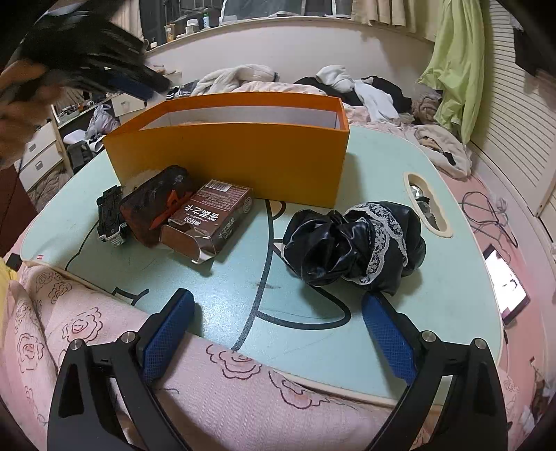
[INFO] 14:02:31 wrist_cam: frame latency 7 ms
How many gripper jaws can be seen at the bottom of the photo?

There are two gripper jaws.

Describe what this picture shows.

A gripper faces a small table holding a large box, a few dark objects and a crumpled shiny item, with patterned fabric below and piles of cloth behind.

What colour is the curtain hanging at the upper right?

The curtain is light green.

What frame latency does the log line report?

7 ms

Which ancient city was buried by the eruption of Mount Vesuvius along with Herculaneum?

Pompeii

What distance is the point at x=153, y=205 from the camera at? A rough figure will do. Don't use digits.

Twelve centimetres

